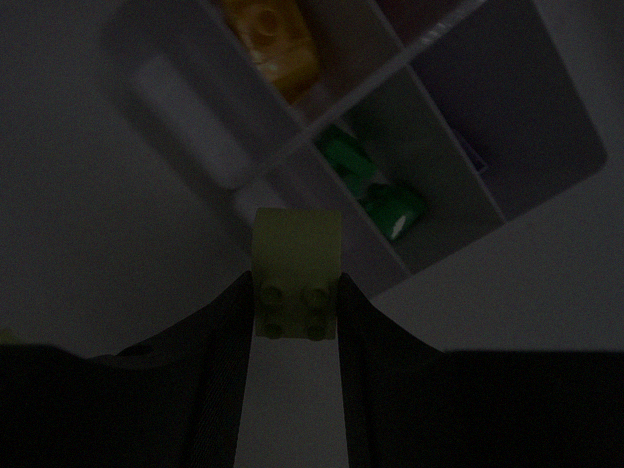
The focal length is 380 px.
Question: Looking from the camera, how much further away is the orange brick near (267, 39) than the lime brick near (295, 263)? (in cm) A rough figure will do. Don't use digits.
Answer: Six centimetres.

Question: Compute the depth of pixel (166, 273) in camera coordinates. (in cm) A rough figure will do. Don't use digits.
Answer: Twenty-six centimetres.

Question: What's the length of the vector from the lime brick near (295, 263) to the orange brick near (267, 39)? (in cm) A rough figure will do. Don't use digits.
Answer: Thirteen centimetres.

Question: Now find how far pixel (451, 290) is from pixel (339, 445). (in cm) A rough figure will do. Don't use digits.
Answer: Sixteen centimetres.

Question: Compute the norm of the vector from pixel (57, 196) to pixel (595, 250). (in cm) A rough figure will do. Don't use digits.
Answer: Forty-four centimetres.

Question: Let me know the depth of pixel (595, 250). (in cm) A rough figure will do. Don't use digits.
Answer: Thirty-five centimetres.

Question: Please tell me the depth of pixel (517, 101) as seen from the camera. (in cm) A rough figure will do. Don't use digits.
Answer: Nineteen centimetres.

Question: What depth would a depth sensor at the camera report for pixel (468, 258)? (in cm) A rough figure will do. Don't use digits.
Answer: Thirty-two centimetres.

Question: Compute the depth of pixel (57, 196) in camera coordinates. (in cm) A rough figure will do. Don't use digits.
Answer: Twenty-four centimetres.

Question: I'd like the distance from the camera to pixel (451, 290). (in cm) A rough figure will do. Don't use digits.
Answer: Thirty-two centimetres.

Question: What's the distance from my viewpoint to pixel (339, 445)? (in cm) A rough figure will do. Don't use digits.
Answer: Thirty-two centimetres.

